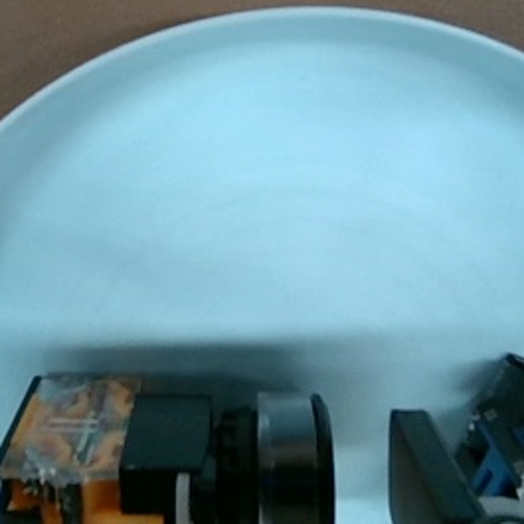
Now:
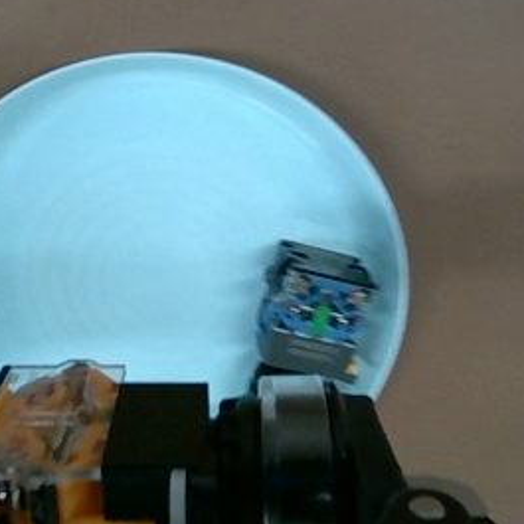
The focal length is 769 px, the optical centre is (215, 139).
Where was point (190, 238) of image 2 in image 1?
[362, 334]
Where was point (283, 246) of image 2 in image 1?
[518, 367]
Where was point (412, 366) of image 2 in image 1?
out of view
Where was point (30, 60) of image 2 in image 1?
[140, 1]
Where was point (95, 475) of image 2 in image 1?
moved
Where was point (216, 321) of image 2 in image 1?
[378, 469]
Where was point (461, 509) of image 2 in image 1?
on the gripper
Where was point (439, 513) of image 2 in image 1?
on the gripper
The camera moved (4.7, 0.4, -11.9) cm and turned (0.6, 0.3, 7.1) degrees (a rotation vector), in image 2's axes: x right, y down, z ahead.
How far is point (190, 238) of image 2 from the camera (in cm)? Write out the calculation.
Match in image 1: (362, 334)
Lens distortion: small
Corrected for the turn = (362, 334) rotated by (-0.6, -0.3, -7.1) degrees = (382, 323)
Parallax in x = 382 - 190 = 192 px
Pixels from centre = 382 - 215 = 167 px
Depth = (focal length * move right - pixels from centre * move ahead) / parallax = (769 * 4.7 - 167 * (-11.9)) / 192 = (3614.3 - (-1987.3)) / 192 = 5601.6 / 192 = 29.2 cm
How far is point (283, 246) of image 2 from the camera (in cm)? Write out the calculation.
Match in image 1: (518, 367)
Lens distortion: small
Corrected for the turn = (518, 367) rotated by (-0.6, -0.3, -7.1) degrees = (541, 336)
Parallax in x = 541 - 283 = 258 px
Pixels from centre = 541 - 215 = 326 px
Depth = (focal length * move right - pixels from centre * move ahead) / parallax = (769 * 4.7 - 326 * (-11.9)) / 258 = (3614.3 - (-3879.4)) / 258 = 7493.7 / 258 = 29.0 cm
